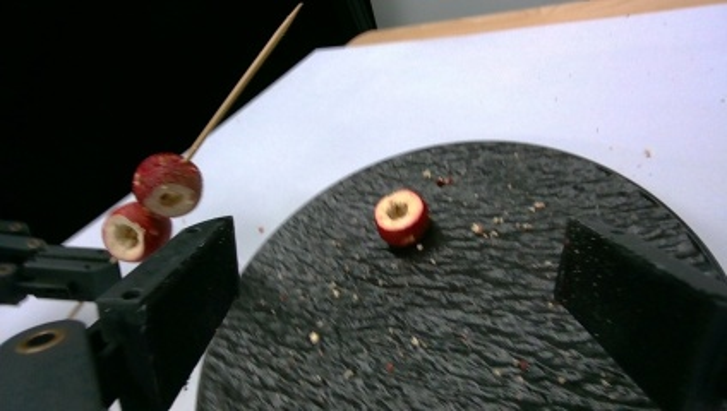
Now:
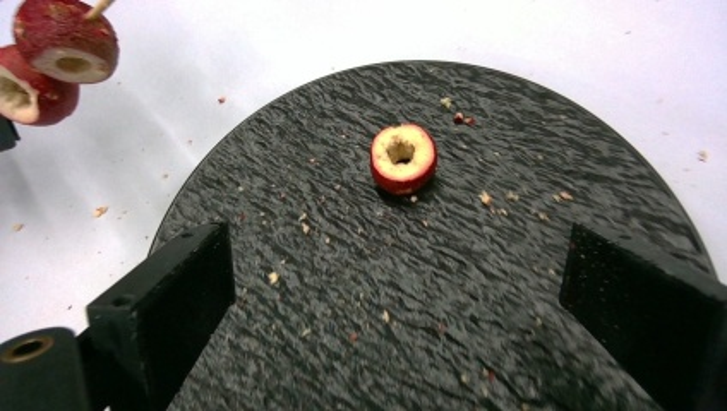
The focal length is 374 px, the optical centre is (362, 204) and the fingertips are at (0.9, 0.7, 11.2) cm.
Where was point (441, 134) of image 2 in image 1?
[430, 197]
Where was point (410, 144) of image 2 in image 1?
[403, 203]
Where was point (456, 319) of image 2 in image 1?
[477, 326]
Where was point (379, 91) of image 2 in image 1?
[376, 182]
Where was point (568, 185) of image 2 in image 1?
[539, 199]
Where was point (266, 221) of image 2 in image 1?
[303, 296]
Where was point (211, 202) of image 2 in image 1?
[258, 293]
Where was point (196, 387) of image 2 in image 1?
out of view
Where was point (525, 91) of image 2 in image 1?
[483, 147]
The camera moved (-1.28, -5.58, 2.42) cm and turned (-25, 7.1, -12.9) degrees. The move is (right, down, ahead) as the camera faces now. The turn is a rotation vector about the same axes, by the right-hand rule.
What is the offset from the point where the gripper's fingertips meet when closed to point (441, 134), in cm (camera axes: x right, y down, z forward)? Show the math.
Same point in image 1: (430, 197)
Lens distortion: small
Without the rotation = (430, 197) rotated by (25, -7.1, 12.9) degrees = (407, 36)
Disparity in y = 36 - 134 = -98 px
Pixels from centre = 36 - 204 = -168 px
Depth = (focal length · move down - pixels from centre · move ahead) / disparity = (374 · (-5.58) - (-168) · 2.42) / (-98) = (-2086.92 - (-406.56)) / (-98) = -1680.36 / (-98) = 17.1 cm
Right of the camera = (x - centre x) · depth / focal length = (441 - 362) · 17.1 / 374 = 3.6 cm
Down from the camera = (y - centre y) · depth / focal length = (134 - 204) · 17.1 / 374 = -3.2 cm
Offset = (right, down, depth) - fingertips = (3.6, -3.2, 17.1) - (0.9, 0.7, 11.2) = (2.7, -3.9, 5.9) cm
Between the fingers? no
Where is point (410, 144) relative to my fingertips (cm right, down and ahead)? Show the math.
Same point in image 1: (403, 203)
Lens distortion: small
Without the rotation = (403, 203) rotated by (25, -7.1, 12.9) degrees = (377, 35)
Disparity in y = 35 - 144 = -109 px
Pixels from centre = 35 - 204 = -169 px
Depth = (focal length · move down - pixels from centre · move ahead) / disparity = (374 · (-5.58) - (-169) · 2.42) / (-109) = (-2086.92 - (-408.98)) / (-109) = -1677.94 / (-109) = 15.4 cm
Right of the camera = (x - centre x) · depth / focal length = (410 - 362) · 15.4 / 374 = 2.0 cm
Down from the camera = (y - centre y) · depth / focal length = (144 - 204) · 15.4 / 374 = -2.5 cm
Offset = (right, down, depth) - fingertips = (2.0, -2.5, 15.4) - (0.9, 0.7, 11.2) = (1.1, -3.2, 4.2) cm
Between the fingers? no
